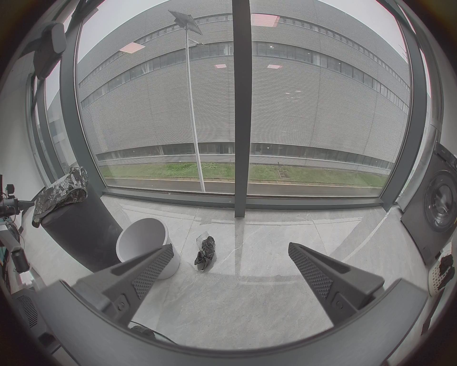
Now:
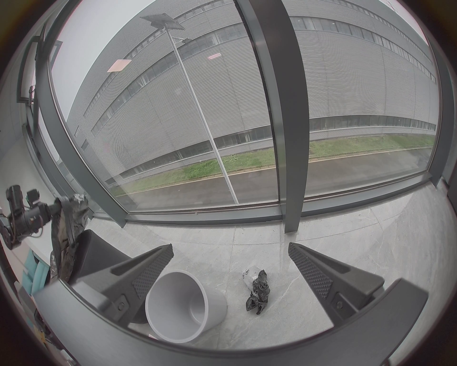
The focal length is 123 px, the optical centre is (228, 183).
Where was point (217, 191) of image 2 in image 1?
[190, 177]
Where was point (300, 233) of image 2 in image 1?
[246, 219]
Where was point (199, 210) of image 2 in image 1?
[172, 192]
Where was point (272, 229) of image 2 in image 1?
[226, 213]
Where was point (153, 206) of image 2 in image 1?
[133, 183]
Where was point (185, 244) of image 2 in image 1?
[154, 216]
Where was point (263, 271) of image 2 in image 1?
[211, 236]
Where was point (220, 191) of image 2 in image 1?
[192, 177]
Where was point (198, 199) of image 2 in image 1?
[174, 181]
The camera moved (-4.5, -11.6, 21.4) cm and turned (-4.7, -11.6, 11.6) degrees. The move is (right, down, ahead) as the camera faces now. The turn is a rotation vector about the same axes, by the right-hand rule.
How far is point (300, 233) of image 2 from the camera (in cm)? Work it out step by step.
Same point in image 1: (246, 219)
Lens distortion: too large to triangulate
Depth ≈ 51.0 cm
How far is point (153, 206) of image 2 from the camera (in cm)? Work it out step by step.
Same point in image 1: (133, 183)
Lens distortion: too large to triangulate
Depth ≈ 86.9 cm
